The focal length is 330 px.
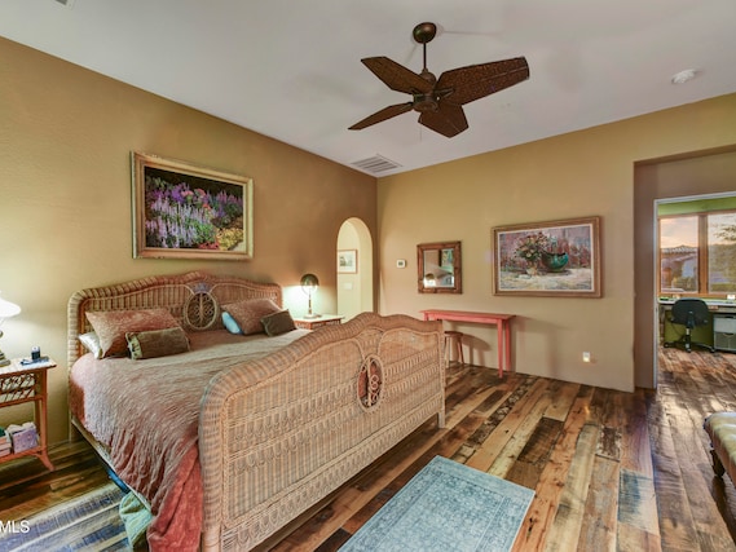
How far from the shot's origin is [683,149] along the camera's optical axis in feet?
11.9

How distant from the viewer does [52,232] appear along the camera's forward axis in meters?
2.49

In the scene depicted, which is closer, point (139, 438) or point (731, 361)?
point (139, 438)

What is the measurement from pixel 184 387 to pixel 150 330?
1.16 meters

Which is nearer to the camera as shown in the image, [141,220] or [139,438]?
[139,438]

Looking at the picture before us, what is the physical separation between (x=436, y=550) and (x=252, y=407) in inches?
45.4

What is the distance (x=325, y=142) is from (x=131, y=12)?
2418 mm

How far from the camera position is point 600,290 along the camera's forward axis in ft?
13.3

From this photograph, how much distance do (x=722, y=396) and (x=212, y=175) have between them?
19.3ft

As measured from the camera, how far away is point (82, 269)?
2.64 meters

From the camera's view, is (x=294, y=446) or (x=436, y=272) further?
(x=436, y=272)

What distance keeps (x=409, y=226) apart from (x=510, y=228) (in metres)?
1.59

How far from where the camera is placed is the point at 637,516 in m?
1.90

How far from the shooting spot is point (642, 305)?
13.6 feet

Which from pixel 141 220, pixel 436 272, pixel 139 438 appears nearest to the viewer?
pixel 139 438

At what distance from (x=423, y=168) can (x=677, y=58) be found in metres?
3.06

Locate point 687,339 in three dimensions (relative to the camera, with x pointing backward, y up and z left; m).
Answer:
(-5.87, -1.06, -5.33)

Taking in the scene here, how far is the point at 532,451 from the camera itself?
2562 mm

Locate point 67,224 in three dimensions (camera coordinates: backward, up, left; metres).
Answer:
(-2.56, 0.42, 2.45)

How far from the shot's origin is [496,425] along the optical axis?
9.80 ft

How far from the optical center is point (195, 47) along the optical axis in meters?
2.43

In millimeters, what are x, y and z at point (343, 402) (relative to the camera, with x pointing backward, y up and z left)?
(-1874, -717, 146)

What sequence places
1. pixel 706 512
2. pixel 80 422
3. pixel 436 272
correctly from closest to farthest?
pixel 706 512 < pixel 80 422 < pixel 436 272
